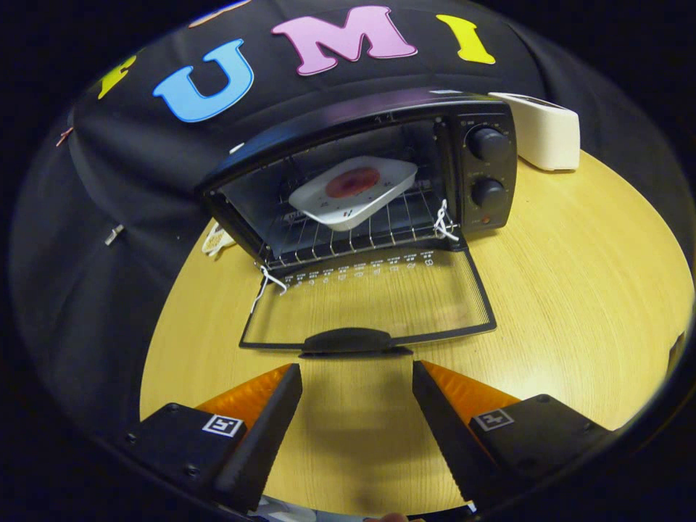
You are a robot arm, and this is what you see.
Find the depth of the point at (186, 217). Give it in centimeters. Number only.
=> 68.8
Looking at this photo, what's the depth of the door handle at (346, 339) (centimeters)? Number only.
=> 20.3
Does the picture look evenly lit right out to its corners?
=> No, the corners fade to black around a rounded, wide-angle view.
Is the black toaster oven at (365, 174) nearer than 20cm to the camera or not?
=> no
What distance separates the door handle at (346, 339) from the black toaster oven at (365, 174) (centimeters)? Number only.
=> 23.4
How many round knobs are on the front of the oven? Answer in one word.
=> Two
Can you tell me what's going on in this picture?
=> A gripper faces an open black toaster oven on a wooden table, with a white dish inside the oven and colourful letters on the dark cloth behind it.
